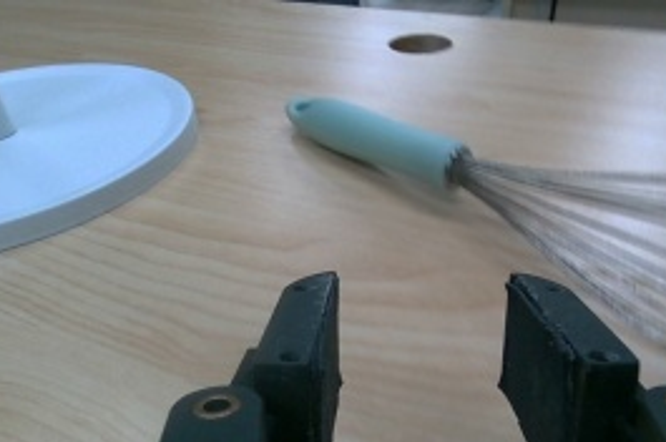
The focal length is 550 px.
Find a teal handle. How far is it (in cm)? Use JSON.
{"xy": [368, 136], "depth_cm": 25.9}
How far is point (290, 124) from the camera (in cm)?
31.9
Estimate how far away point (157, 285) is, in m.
0.214
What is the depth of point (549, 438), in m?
0.085
